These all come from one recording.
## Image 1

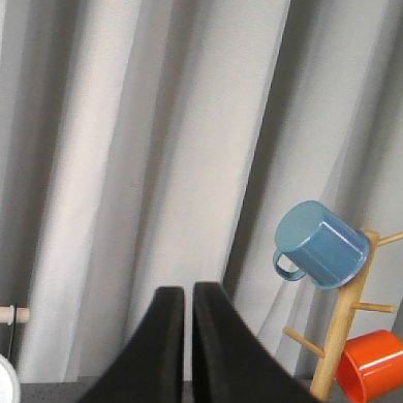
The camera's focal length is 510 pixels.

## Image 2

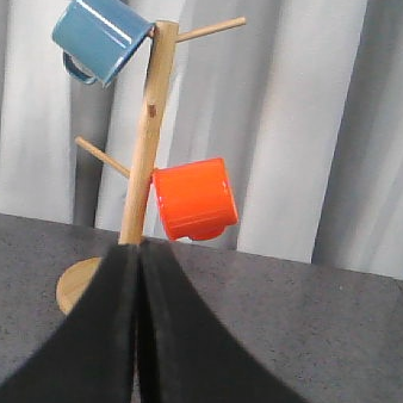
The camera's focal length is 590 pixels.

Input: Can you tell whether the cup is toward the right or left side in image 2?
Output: Left
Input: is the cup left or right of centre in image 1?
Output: Right
